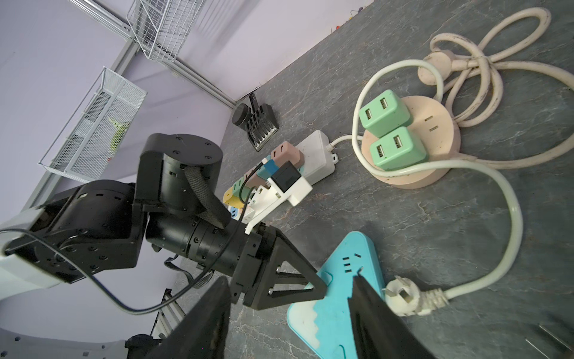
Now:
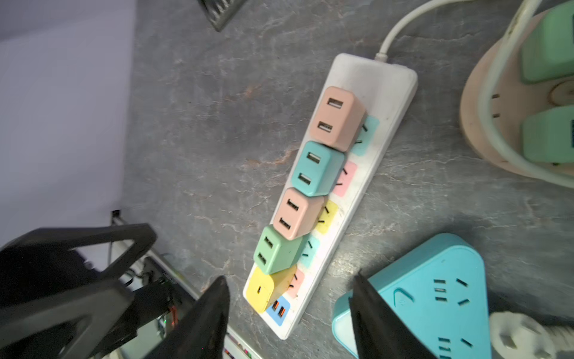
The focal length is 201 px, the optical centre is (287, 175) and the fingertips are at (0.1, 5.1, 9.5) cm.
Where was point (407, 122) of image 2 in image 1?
[349, 175]
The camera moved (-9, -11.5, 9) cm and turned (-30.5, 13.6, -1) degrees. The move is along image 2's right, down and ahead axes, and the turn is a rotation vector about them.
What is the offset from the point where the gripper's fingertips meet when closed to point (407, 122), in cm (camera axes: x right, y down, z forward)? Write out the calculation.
Same point in image 1: (349, 175)
Lens distortion: small
Corrected for the turn = (349, 175) rotated by (30.5, -13.6, 1) degrees = (305, 60)
Shift in x = 305 - 407 = -102 px
Pixels from centre = 305 - 287 = 18 px
Depth = (focal length * move right - pixels from centre * move ahead) / shift = (201 * (-9) - 18 * 9) / (-102) = (-1809 - 162) / (-102) = -1971 / (-102) = 19.3 cm
Right of the camera: about 11.5 cm
Down from the camera: about -4.7 cm
Offset = (right, down, depth) - fingertips = (11.5, -4.7, 19.3) - (0.1, 5.1, 9.5) = (11.4, -9.8, 9.8) cm
If I closed now, would that point be between the fingertips? no
